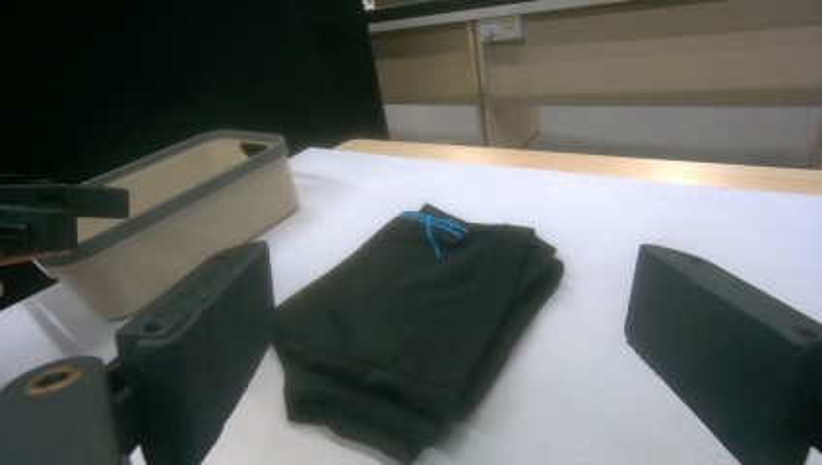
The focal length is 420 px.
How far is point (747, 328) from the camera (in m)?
0.065
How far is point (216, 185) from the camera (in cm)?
43.4
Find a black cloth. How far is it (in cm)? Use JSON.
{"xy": [398, 332], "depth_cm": 28.6}
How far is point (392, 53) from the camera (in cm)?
193.2
